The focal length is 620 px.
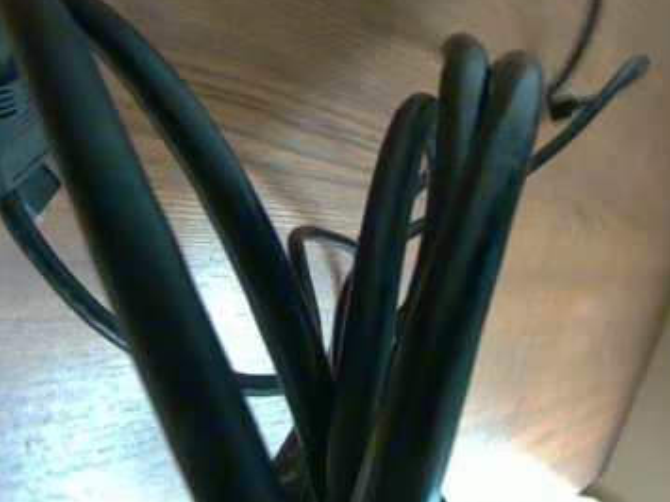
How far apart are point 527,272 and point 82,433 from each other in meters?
0.35

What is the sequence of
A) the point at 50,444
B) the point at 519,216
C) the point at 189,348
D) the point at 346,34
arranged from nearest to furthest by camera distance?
the point at 189,348 → the point at 50,444 → the point at 346,34 → the point at 519,216

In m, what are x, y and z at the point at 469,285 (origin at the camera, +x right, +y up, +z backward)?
(0.017, -0.004, -0.075)

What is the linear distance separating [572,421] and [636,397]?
25.7 cm

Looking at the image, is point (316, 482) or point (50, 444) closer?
point (316, 482)

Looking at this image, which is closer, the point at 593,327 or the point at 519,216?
the point at 519,216

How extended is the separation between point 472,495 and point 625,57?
0.41m

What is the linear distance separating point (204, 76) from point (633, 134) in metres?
0.45

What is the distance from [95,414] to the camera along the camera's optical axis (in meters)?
0.26

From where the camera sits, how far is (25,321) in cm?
22.2

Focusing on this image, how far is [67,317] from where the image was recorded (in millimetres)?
232

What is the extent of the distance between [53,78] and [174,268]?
0.02 meters

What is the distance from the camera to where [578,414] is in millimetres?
723

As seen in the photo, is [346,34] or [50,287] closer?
[50,287]

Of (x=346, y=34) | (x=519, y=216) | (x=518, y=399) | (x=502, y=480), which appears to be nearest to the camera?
(x=346, y=34)

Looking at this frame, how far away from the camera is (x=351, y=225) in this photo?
12.70 inches

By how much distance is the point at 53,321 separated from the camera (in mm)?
229

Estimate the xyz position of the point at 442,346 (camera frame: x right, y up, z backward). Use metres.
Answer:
(0.013, -0.011, -0.072)

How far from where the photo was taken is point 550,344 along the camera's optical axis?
1.893 ft

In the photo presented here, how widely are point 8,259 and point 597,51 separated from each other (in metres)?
0.41

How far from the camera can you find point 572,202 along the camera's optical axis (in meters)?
0.51

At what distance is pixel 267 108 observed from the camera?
0.26 m

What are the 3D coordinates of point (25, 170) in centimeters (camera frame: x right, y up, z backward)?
(-9.7, 2.5, -19.5)
